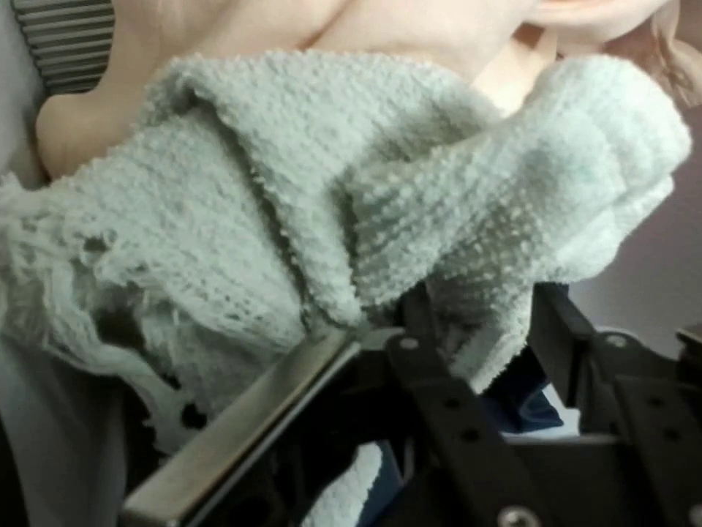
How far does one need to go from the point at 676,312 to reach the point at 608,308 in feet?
0.154

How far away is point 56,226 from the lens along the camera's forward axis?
12.6cm

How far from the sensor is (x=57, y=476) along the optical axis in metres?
0.144

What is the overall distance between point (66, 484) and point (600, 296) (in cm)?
28.8

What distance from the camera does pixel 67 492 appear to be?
5.79 inches

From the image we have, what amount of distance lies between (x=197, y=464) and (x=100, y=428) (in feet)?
0.367

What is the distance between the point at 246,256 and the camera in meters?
0.134

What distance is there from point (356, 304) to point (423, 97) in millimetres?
57

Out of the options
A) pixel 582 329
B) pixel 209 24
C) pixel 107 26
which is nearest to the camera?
pixel 582 329

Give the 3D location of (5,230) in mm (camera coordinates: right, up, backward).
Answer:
(-76, 7, -125)

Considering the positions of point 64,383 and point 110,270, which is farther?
point 64,383

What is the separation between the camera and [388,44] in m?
0.146

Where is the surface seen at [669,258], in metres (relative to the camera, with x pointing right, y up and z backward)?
(0.166, 0.003, -0.267)

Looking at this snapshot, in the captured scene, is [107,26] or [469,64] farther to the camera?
[107,26]

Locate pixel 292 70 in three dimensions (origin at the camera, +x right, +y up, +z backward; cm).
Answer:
(-1.4, 4.8, -13.5)

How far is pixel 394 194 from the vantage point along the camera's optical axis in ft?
0.433

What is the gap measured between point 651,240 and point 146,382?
254mm

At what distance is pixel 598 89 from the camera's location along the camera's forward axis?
0.128 m

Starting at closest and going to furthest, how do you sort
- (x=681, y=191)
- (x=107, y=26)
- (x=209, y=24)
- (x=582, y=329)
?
(x=582, y=329), (x=209, y=24), (x=107, y=26), (x=681, y=191)

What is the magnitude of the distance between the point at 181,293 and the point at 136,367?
0.078ft

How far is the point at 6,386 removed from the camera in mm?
129

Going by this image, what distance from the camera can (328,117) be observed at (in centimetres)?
13.5

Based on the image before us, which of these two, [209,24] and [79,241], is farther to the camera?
[209,24]
